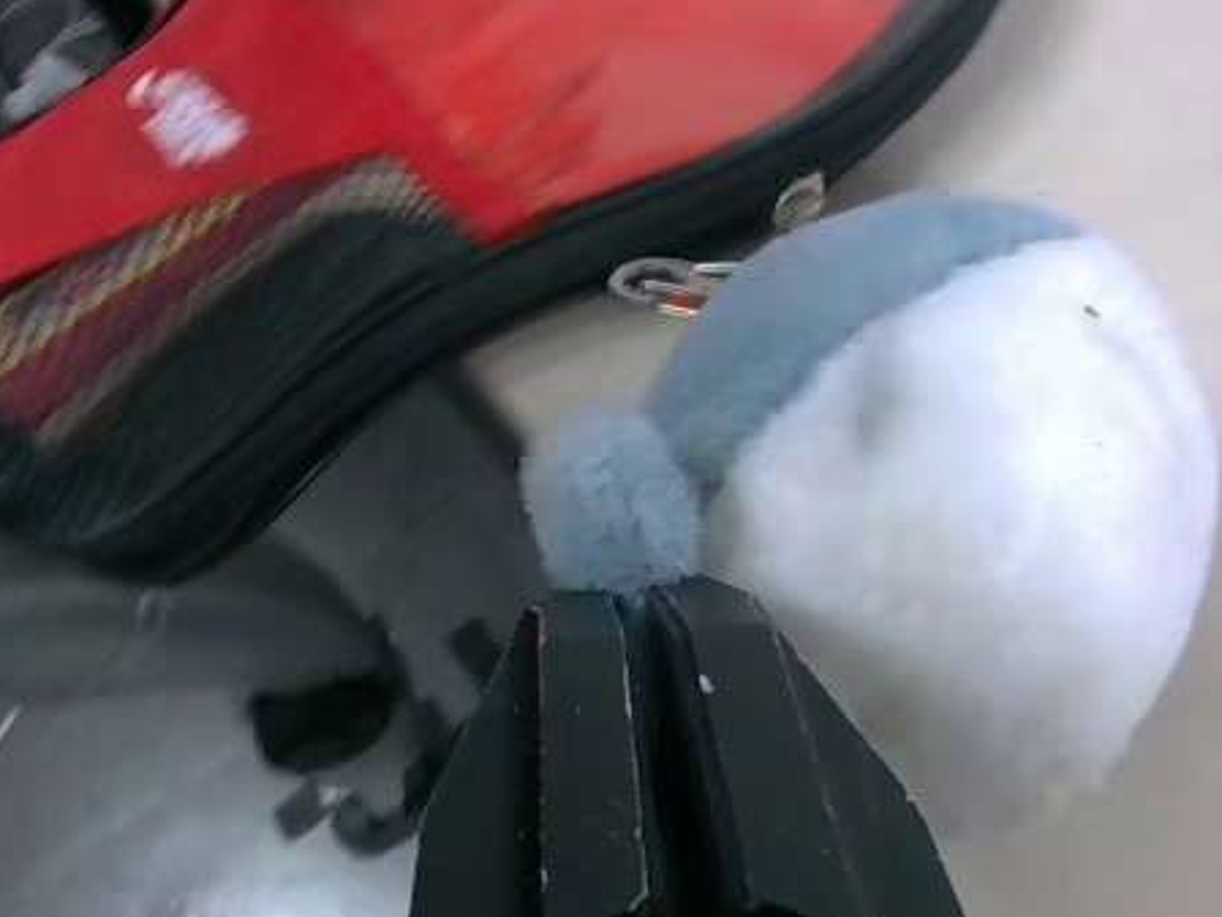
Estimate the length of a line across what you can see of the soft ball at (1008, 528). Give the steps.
Physical span ≈ 5.9 cm
Edge pixels: (694, 324), (1184, 643)
Apparent span = sqrt((1184 - 694)^2 + (643 - 324)^2) = 585 px
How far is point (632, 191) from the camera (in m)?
0.21
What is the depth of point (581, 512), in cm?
10.1
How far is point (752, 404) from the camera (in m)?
0.11
